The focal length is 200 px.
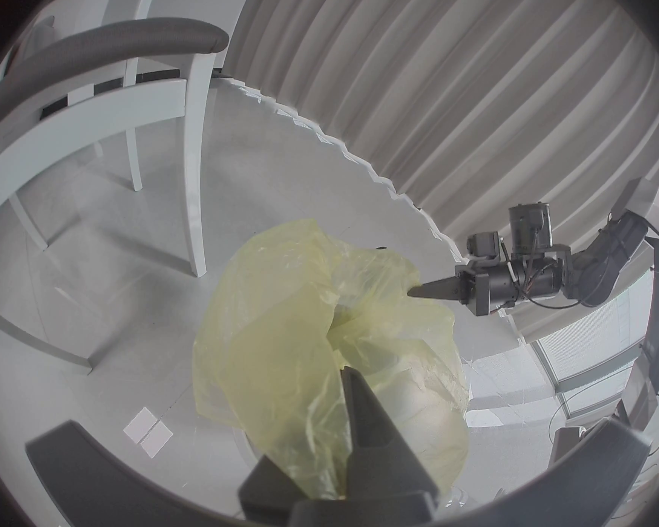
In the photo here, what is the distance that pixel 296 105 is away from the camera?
1171 millimetres

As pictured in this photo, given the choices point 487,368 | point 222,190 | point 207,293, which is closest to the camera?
point 207,293

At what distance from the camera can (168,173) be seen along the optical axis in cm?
50.7

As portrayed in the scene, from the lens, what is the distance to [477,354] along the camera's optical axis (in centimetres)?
75.5

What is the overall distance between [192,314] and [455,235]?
1.385 meters

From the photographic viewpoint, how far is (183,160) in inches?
7.53

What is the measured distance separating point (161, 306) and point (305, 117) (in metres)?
1.403

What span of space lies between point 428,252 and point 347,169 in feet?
2.107

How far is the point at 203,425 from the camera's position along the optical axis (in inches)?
10.18

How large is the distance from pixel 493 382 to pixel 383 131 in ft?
5.012

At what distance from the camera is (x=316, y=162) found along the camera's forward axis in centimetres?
94.7

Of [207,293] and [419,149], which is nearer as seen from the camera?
[207,293]

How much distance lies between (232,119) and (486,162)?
1.428 m

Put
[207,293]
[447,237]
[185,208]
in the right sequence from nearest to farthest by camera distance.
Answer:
1. [185,208]
2. [207,293]
3. [447,237]

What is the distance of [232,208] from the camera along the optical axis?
0.557m

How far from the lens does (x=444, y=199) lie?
1.093 metres

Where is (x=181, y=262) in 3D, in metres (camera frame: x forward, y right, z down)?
(0.406, -0.356, -0.004)

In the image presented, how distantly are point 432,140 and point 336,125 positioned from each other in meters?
0.598

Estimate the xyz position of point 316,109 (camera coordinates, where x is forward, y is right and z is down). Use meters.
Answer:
(1.123, -0.090, -1.047)

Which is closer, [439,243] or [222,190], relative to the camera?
[222,190]

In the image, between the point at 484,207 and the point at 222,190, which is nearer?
the point at 222,190

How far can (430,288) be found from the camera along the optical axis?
22.5cm

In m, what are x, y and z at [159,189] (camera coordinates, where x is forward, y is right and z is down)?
(0.465, -0.523, -0.232)
